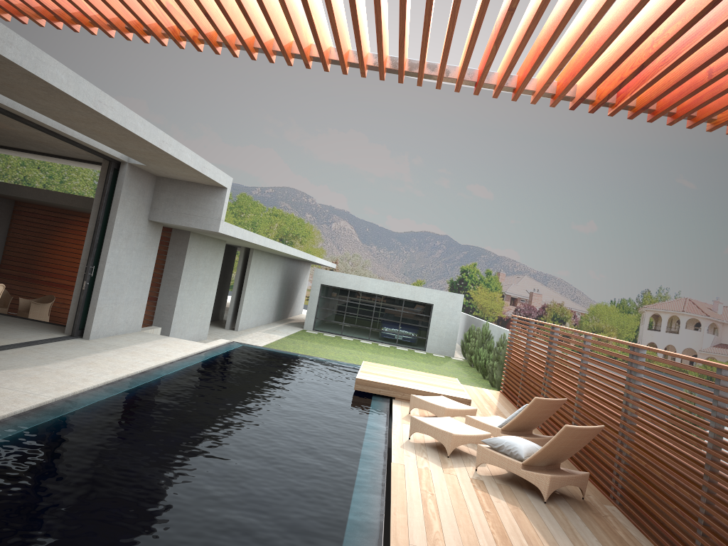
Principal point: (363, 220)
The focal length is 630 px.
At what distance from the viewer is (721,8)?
238 cm

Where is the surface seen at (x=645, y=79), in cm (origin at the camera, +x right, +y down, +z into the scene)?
(139, -69, 309)

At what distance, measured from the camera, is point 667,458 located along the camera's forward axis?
5752 mm

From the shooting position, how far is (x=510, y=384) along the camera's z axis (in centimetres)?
1345

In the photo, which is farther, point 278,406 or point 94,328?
point 94,328

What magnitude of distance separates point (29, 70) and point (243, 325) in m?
17.9

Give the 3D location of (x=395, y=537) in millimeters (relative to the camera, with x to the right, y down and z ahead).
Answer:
(244, 2445, 4838)

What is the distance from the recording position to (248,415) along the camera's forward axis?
785cm

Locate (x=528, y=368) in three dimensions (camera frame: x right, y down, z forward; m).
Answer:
(3.19, 2.87, 12.16)

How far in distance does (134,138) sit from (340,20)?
21.0ft

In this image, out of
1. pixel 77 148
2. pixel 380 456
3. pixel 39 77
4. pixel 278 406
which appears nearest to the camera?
pixel 39 77

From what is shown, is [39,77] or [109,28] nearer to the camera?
[109,28]

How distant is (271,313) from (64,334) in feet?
56.1

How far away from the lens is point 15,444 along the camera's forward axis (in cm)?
540

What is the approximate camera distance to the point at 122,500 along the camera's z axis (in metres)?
4.63

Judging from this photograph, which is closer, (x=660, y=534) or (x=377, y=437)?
(x=660, y=534)

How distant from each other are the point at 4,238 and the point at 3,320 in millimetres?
5475

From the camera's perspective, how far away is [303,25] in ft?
10.9

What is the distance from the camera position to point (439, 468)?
6967 mm

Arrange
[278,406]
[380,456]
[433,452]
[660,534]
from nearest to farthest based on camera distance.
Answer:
1. [660,534]
2. [380,456]
3. [433,452]
4. [278,406]

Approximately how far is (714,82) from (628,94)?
1.54ft

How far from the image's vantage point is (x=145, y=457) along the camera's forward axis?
5.65m

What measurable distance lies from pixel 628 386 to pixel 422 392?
4.30 metres
